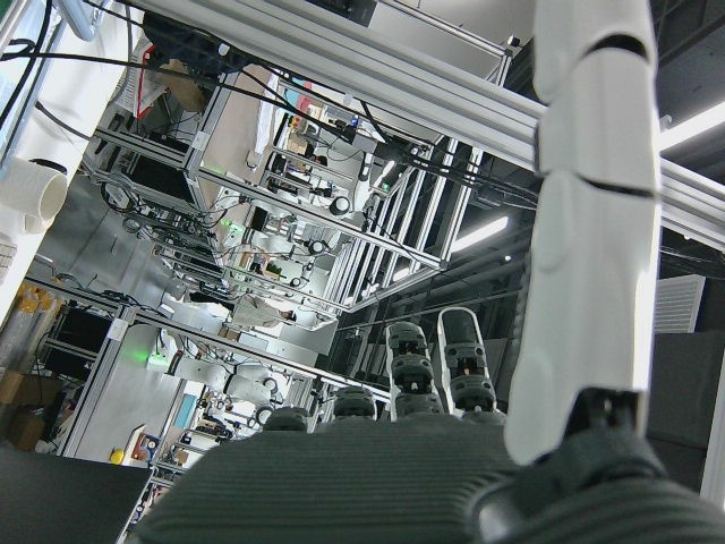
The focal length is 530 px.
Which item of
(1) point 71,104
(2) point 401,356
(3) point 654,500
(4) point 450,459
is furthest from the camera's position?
(1) point 71,104

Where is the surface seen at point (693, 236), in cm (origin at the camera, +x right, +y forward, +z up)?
(39.7, 63.1, 4.8)

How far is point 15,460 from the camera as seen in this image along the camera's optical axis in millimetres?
869

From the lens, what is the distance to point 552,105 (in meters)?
0.09

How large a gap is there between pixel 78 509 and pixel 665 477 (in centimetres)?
109.4

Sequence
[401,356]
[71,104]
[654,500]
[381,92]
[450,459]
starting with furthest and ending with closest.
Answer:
[71,104] > [381,92] > [401,356] > [450,459] > [654,500]

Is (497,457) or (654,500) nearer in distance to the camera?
(654,500)

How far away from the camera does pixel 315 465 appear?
0.09 metres

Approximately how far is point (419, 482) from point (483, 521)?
0.01m

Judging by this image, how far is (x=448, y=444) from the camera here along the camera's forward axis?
3.69 inches

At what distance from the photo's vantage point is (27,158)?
0.97 m

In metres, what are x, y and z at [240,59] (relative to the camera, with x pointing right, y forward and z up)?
(-0.134, 0.572, 0.236)

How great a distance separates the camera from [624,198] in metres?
0.07

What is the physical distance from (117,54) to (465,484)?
4.059 feet

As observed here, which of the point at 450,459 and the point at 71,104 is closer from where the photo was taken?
the point at 450,459

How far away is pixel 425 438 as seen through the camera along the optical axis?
9.6cm

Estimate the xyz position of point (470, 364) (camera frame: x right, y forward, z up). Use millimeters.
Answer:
(44, 216, -36)

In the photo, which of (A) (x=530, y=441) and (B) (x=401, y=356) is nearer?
(A) (x=530, y=441)

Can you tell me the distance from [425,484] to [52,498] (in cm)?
104.8

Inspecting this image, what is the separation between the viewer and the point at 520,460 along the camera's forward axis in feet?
0.27

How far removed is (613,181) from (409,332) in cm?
16.9

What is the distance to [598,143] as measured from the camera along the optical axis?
3.07 inches

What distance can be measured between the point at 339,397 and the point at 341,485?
11.5 centimetres
